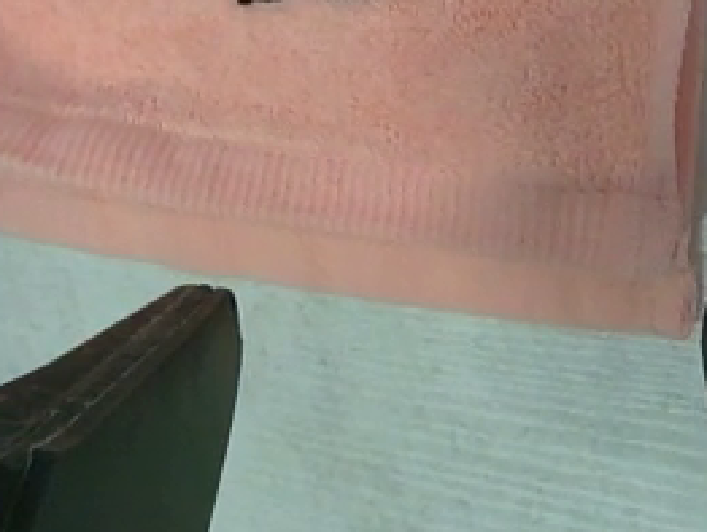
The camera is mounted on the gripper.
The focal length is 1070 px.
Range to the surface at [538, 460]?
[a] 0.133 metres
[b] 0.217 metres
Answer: [b]
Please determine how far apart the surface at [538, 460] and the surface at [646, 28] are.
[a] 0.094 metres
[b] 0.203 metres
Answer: [a]
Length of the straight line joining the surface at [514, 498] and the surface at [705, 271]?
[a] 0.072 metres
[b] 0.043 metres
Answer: [a]
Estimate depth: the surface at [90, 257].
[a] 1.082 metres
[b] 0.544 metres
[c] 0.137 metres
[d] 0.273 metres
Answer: [d]
